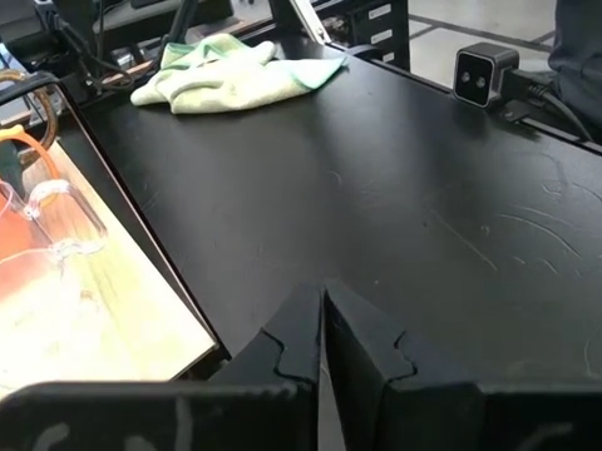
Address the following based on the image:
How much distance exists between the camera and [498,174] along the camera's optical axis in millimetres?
308

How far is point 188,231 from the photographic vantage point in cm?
33.5

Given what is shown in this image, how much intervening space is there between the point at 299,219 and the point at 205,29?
0.72 metres

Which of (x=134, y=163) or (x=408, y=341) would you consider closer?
(x=408, y=341)

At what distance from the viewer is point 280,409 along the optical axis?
3.5cm

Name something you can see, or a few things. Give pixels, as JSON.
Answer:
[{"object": "glass cup", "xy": [5, 251]}]

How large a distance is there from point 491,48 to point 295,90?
0.21 meters

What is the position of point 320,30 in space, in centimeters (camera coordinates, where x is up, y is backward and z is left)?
(30.6, -63.9, -3.0)

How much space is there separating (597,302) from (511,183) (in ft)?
0.35

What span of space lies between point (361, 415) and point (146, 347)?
0.16 metres

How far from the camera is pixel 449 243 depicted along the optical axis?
0.880 feet

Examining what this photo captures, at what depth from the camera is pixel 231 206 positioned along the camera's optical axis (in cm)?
35.1

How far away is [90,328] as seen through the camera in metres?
0.22

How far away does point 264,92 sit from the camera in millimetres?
485

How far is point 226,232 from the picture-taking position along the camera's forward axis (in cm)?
32.5

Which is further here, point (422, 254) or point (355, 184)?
point (355, 184)

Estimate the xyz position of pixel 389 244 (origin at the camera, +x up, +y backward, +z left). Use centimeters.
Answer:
(-1.3, -27.8, -5.9)

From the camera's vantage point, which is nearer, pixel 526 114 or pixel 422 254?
pixel 422 254
